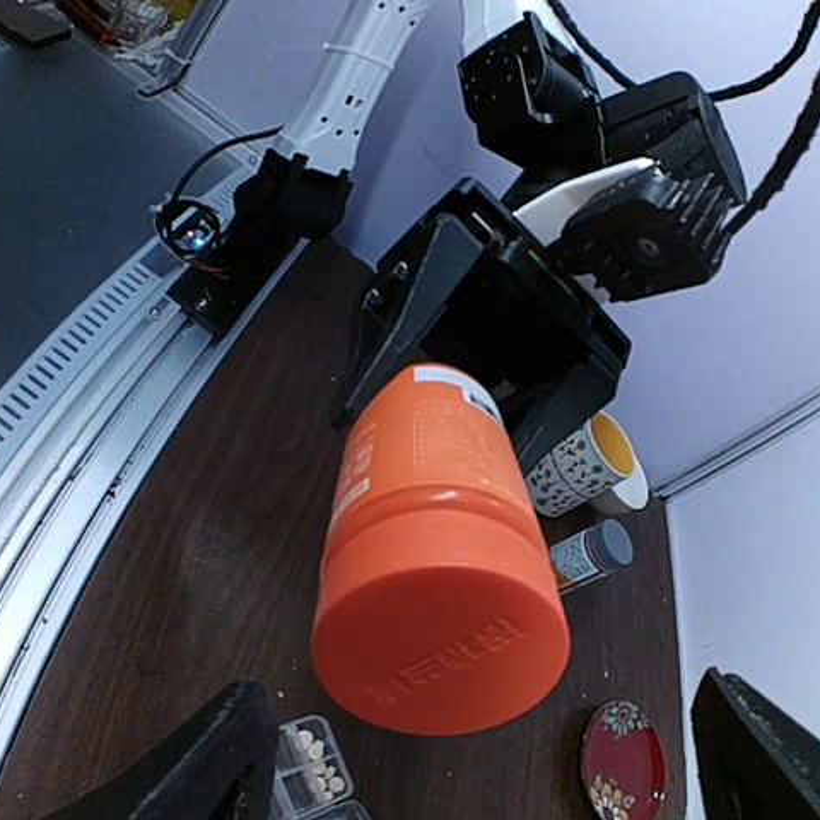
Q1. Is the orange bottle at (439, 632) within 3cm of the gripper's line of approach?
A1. yep

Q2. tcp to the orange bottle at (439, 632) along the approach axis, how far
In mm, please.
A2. 13mm

